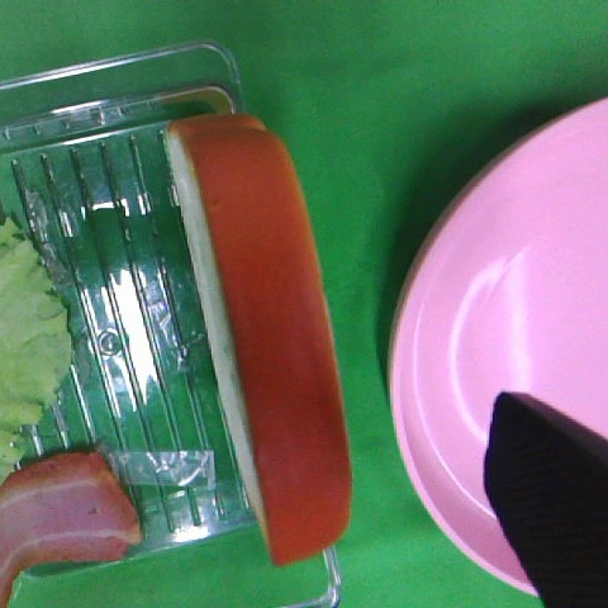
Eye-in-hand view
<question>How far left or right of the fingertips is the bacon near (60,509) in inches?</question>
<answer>left: 3</answer>
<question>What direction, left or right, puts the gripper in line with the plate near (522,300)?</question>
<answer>right</answer>
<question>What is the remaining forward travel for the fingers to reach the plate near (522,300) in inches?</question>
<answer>5</answer>
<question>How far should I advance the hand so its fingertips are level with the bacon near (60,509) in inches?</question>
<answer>4</answer>
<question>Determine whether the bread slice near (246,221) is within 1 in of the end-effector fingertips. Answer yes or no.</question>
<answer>No.</answer>
